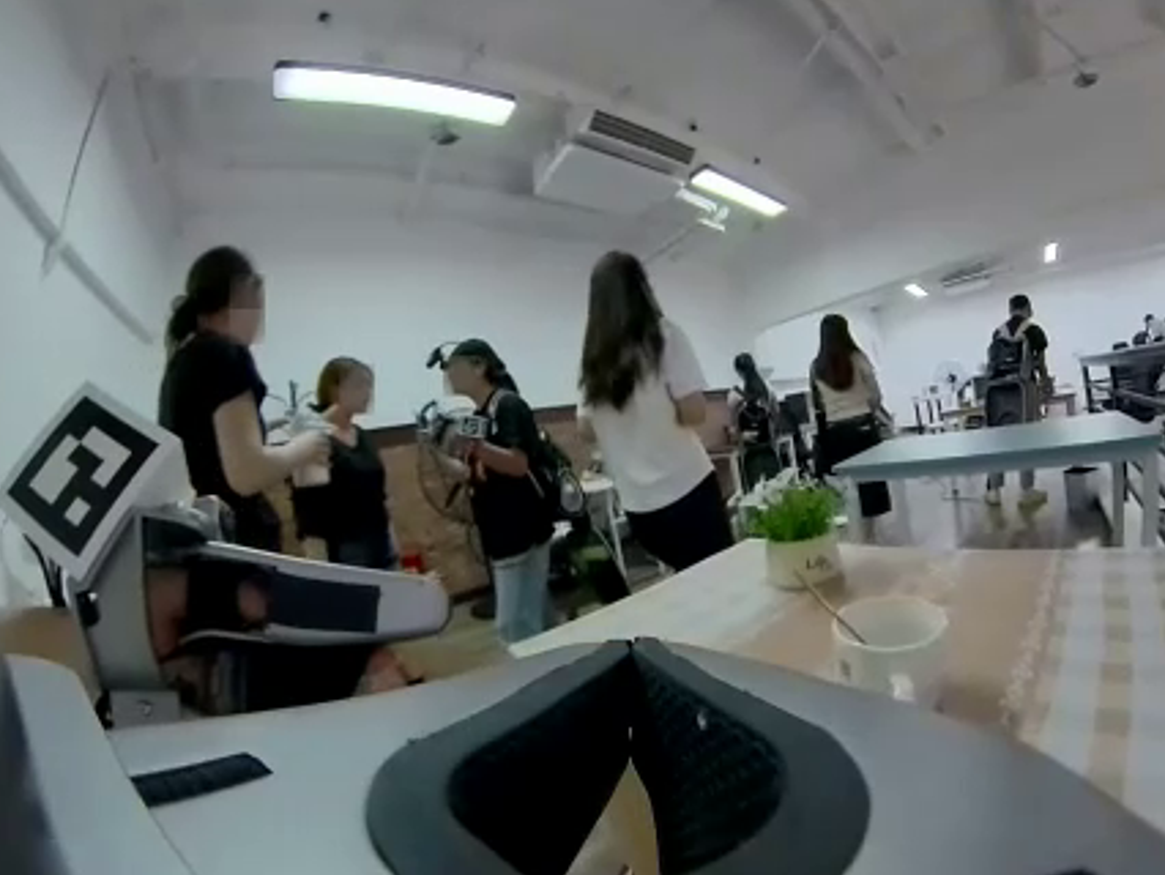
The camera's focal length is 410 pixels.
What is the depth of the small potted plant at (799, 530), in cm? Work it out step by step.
Physical span ≈ 13.7 cm
Opposite edges: (747, 530), (835, 530)
Span in the image = 835 - 747 = 88 px
Depth = focal length · physical span / span in the image = 410 · 13.7 / 88 = 63.8 cm
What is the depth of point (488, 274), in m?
3.117
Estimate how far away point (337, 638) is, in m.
0.128
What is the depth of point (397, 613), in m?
0.148
